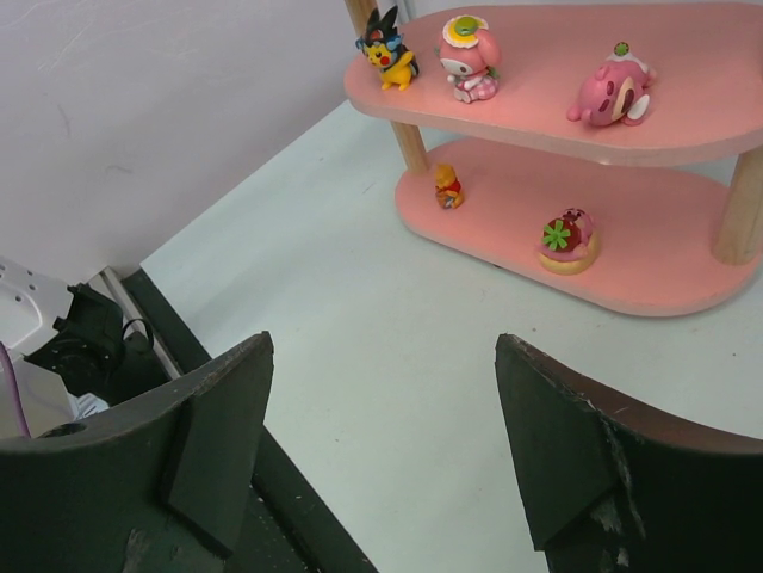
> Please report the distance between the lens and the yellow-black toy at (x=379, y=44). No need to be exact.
38 cm.
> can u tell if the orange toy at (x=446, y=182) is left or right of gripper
Right.
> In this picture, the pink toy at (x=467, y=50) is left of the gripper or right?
Right.
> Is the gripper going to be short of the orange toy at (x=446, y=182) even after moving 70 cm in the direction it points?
No.
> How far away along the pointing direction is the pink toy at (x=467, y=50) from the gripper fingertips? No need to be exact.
26 cm.
